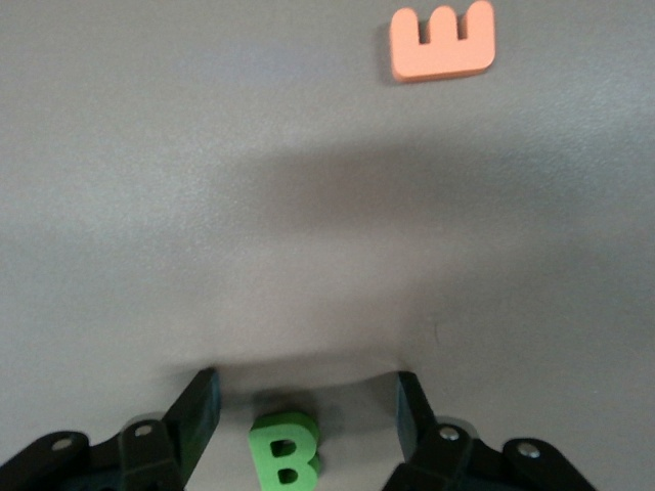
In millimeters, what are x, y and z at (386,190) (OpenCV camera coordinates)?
(19, -21, 138)

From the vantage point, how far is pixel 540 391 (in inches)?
5.82

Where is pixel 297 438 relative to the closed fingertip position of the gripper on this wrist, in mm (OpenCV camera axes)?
(-2, 8, -18)

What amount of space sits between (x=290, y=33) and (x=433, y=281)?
0.323 ft

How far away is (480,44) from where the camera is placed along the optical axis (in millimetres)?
123

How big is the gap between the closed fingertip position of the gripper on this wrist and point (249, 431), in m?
0.027

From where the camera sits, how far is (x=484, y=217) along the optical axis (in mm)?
139

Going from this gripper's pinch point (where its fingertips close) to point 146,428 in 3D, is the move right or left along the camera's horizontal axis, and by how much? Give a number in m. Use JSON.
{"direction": "left", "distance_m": 0.041}

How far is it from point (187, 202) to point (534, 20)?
0.431 feet

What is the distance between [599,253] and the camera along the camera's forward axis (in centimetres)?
13.9

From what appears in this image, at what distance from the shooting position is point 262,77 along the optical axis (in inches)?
5.26

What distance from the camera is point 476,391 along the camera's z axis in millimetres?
149

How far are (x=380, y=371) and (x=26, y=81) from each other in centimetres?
16.2

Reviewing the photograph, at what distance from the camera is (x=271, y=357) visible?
0.149m

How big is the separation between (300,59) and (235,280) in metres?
0.080

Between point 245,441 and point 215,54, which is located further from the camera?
point 245,441

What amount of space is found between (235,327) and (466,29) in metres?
0.128

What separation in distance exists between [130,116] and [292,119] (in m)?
0.056

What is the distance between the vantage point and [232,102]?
13.5cm

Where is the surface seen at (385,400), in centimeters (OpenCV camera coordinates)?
(2.1, 5.7, 15.1)

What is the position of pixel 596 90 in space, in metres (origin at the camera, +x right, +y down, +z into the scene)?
(0.088, -0.053, 0.131)

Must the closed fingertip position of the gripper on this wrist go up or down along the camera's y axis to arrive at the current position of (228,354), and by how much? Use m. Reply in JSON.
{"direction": "up", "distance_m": 0.023}

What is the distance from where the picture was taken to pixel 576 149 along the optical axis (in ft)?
0.440
